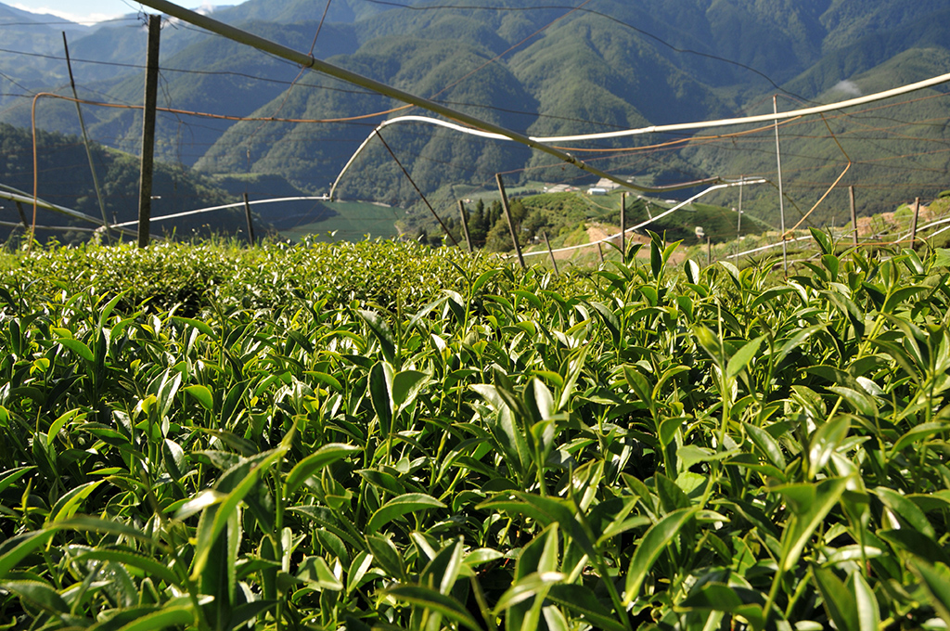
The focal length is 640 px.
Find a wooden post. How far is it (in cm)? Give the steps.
Location: (148, 129)
Endpoints: (143, 247), (154, 15)
Apparent size = √((154 − 143)² + (247 − 15)²) = 232 px
True size ≈ 154.0 cm
Depth = focal length × true size / apparent size = 640 × 154.0 / 232 = 424.8 cm
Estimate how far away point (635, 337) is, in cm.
167.6
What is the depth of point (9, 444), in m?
1.58
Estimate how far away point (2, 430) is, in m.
1.57
